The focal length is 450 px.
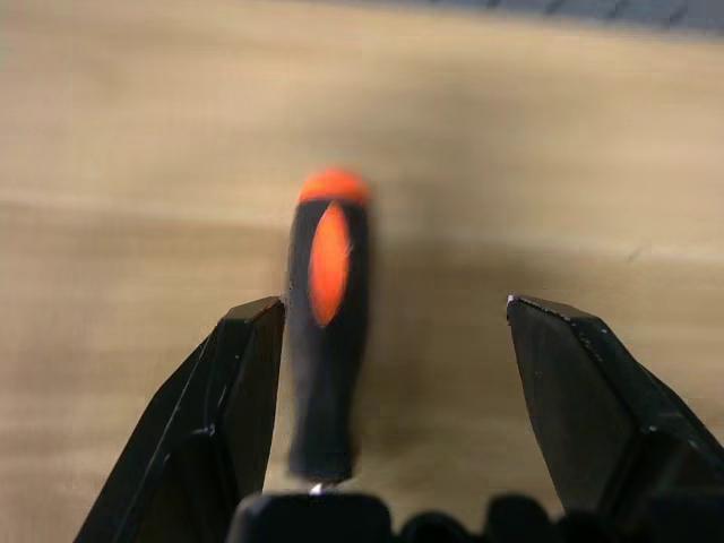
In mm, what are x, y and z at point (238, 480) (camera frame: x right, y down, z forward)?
(-19, 32, 68)

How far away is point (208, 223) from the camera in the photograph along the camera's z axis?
0.516 feet

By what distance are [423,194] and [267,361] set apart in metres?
0.100

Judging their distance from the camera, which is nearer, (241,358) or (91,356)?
(241,358)

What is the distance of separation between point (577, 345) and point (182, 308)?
119 millimetres

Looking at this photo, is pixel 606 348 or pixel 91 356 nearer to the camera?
pixel 606 348

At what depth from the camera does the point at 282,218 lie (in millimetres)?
158

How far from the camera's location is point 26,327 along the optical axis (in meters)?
0.145

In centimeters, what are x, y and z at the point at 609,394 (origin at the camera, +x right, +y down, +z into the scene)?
(3.8, 1.8, 6.7)

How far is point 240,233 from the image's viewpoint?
15.6 cm

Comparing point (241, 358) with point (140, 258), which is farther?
point (140, 258)

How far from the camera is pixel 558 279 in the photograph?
0.155 m

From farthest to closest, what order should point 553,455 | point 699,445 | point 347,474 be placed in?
1. point 347,474
2. point 553,455
3. point 699,445

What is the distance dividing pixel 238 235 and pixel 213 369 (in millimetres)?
92

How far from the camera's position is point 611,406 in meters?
0.067

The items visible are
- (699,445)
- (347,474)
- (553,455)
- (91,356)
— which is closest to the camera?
(699,445)

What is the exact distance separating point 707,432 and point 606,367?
15 millimetres

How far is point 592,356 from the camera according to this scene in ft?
0.235

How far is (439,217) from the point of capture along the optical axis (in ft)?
0.526

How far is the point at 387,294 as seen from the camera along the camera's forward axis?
0.491 ft

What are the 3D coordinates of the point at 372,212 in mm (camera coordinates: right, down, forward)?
(4, -22, 161)

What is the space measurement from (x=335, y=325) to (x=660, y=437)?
0.275 feet

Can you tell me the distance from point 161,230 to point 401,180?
0.088m
